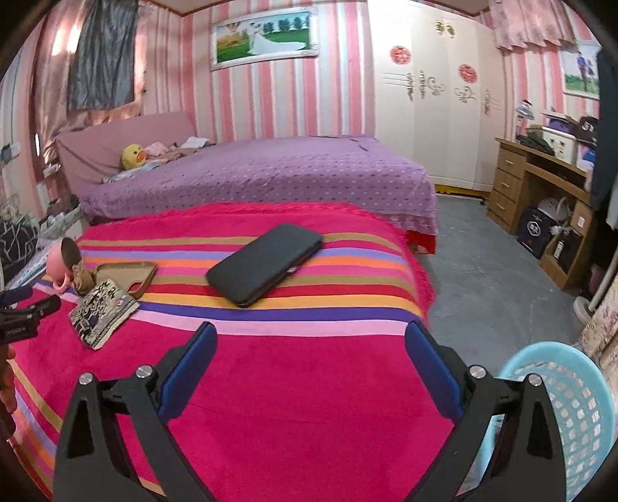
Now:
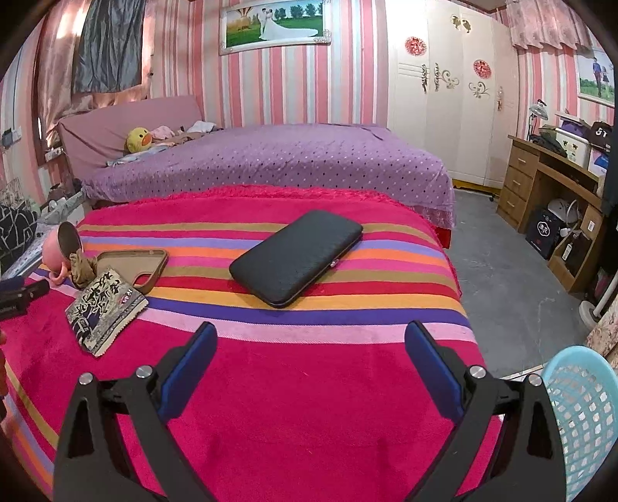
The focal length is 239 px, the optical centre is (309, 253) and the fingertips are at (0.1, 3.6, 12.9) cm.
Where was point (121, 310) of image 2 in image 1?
[117, 311]
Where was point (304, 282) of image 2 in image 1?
[265, 286]
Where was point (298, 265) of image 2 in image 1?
[262, 272]
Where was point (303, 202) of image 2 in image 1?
[274, 217]
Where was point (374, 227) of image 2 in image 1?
[335, 236]
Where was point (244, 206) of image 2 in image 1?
[222, 222]
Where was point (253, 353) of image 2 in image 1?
[221, 343]
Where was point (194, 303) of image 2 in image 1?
[177, 305]
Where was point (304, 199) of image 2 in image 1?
[276, 214]
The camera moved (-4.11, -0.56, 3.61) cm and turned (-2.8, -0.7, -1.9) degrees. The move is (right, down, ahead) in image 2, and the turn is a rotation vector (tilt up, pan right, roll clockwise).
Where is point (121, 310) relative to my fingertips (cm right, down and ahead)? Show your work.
In image 1: (117, 311)
Lens distortion: too large to triangulate
Depth by eye ≈ 18.4 cm
Right of the camera ≈ -19.4 cm
Down from the camera ≈ 5.9 cm
From the fingertips = (right, down, depth) − fingertips = (-19.4, 5.9, 18.4) − (0.1, 3.6, 12.9) = (-19.5, 2.3, 5.5) cm
If I closed now, would that point be between the fingertips? no
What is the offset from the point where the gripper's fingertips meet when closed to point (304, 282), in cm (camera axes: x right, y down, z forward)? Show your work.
In image 1: (265, 286)
Lens distortion: small
With the camera's turn undone = (265, 286) rotated by (2.8, 0.7, 1.9) degrees = (267, 273)
Disparity in x = 267 − 304 = -37 px
Pixels from centre = 267 − 309 = -42 px
Depth = (focal length × move right − pixels from centre × move ahead) ÷ disparity = (239 × (-4.11) − (-42) × 3.61) ÷ (-37) = (-982.29 − (-151.62)) ÷ (-37) = -830.67 ÷ (-37) = 22.5 cm
Right of the camera = (x − centre x) × depth ÷ focal length = (304 − 309) × 22.5 ÷ 239 = -0.5 cm
Down from the camera = (y − centre y) × depth ÷ focal length = (282 − 253) × 22.5 ÷ 239 = 2.7 cm
From the fingertips = (right, down, depth) − fingertips = (-0.5, 2.7, 22.5) − (0.1, 3.6, 12.9) = (-0.6, -0.9, 9.6) cm
If I closed now, would that point be between the fingertips? no
